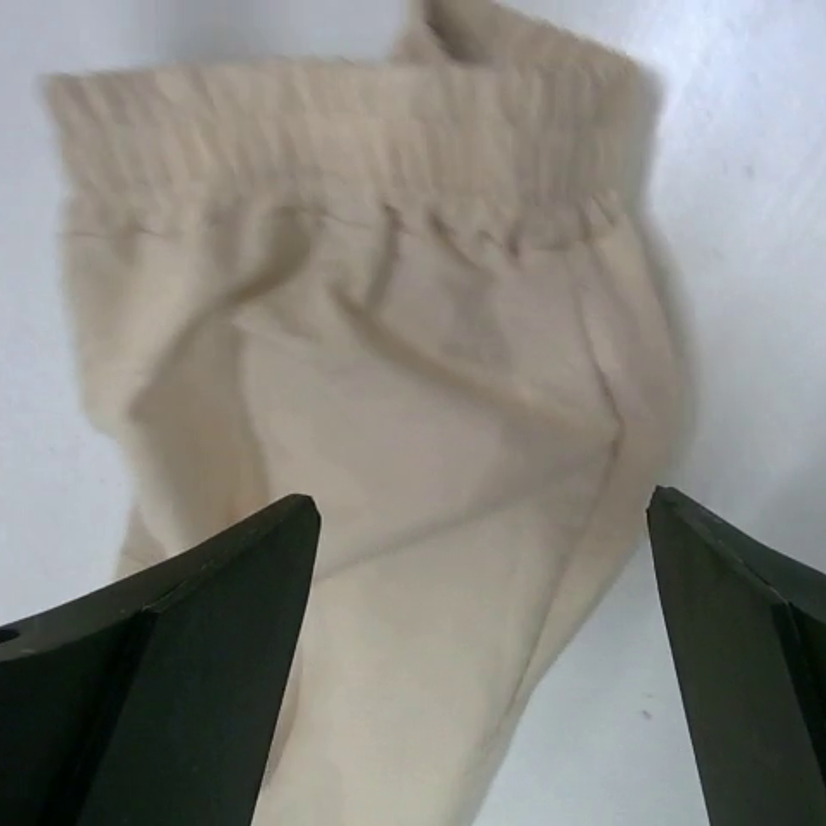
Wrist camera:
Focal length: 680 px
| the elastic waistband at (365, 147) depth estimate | 0.213 metres |
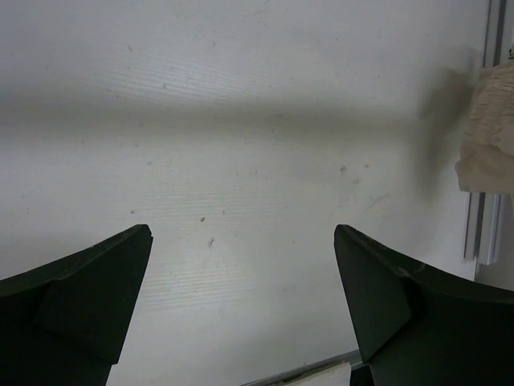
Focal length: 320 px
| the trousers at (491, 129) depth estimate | 0.430 metres |
